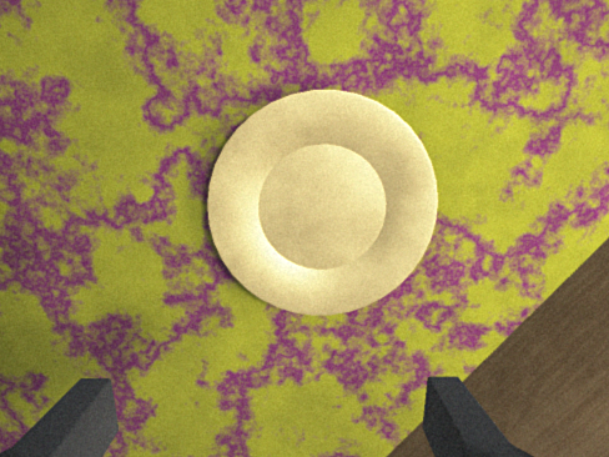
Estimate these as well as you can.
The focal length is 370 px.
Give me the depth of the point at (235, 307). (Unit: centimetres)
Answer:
40.5
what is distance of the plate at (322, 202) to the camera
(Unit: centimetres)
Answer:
37.3
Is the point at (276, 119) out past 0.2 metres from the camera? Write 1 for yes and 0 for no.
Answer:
1
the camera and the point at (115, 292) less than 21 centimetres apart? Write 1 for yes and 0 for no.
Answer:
0
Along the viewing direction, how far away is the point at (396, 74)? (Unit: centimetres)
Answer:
34.7
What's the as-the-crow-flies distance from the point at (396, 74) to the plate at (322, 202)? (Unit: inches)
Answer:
5.3
